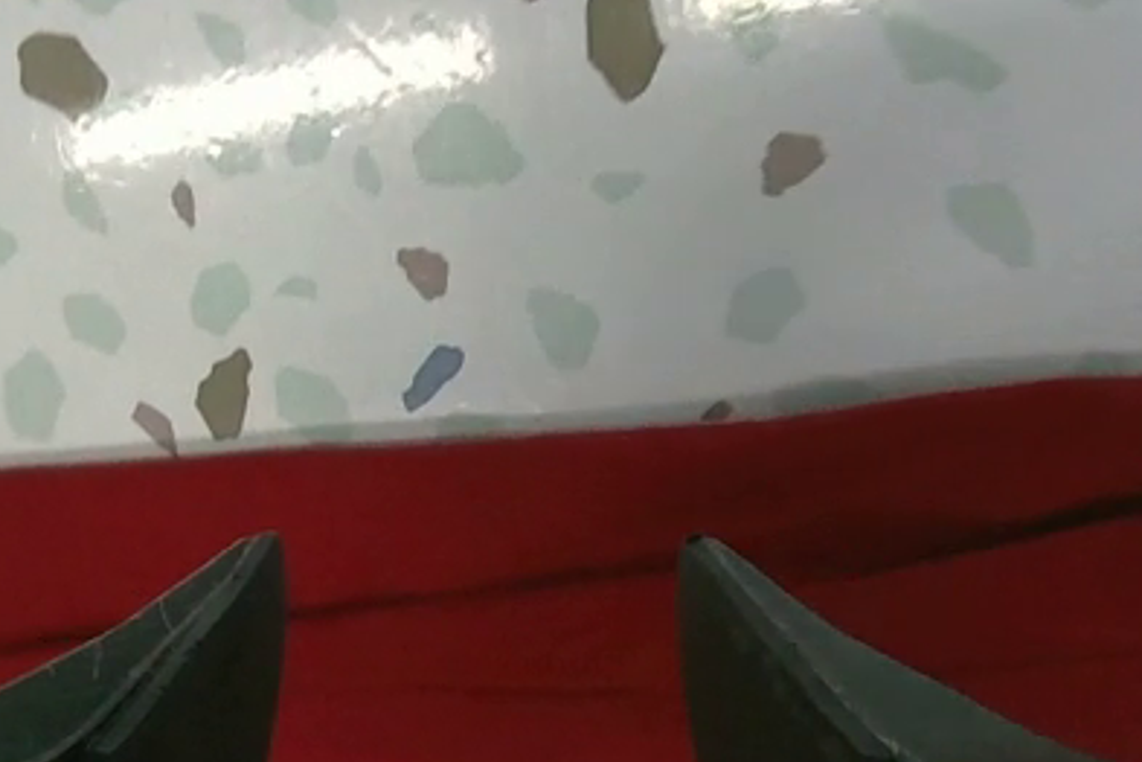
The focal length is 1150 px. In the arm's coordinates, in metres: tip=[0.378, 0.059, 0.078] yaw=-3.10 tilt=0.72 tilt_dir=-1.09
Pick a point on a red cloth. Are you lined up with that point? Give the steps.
Red cloth: pixel (1140, 562)
Spot straight below the gripper: (597, 456)
Gap right in the image ≈ 0.088 m
Gap up in the image ≈ -0.010 m
Image right, in the arm's axes = (cos(yaw), sin(yaw)) = (cos(-3.10), sin(-3.10)) = (-0.999, -0.042)
Image up, in the arm's axes = (-sin(yaw), cos(yaw)) = (0.042, -0.999)
Move = gap right × image right + gap up × image up = 0.088 × (-0.999, -0.042) + (-0.010) × (0.042, -0.999) = (-0.088, 0.006) m
Goal = tip + move = (0.378, 0.059) + (-0.088, 0.006) = (0.290, 0.065) m
Length of the move = √((-0.088)² + 0.006²) = 0.088 m
Lined up (within 0.02 m)? 0.088 ≥ 0.02, so no
